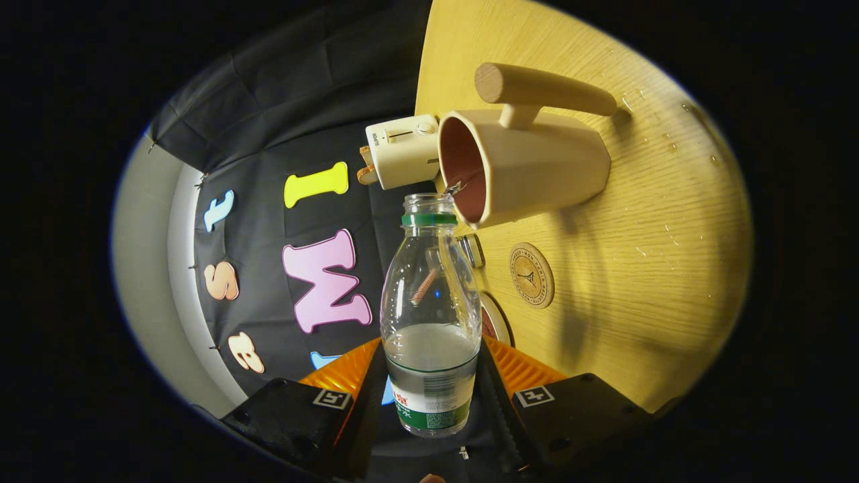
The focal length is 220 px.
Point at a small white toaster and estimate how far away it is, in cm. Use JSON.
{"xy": [402, 150], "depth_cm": 39.7}
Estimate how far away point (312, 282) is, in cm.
67.9
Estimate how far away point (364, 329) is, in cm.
65.5
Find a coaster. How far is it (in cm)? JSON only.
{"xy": [531, 275], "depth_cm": 26.1}
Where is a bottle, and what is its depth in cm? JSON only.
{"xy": [430, 315], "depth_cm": 10.4}
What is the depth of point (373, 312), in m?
0.667
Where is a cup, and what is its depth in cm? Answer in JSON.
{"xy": [523, 167], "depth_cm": 9.2}
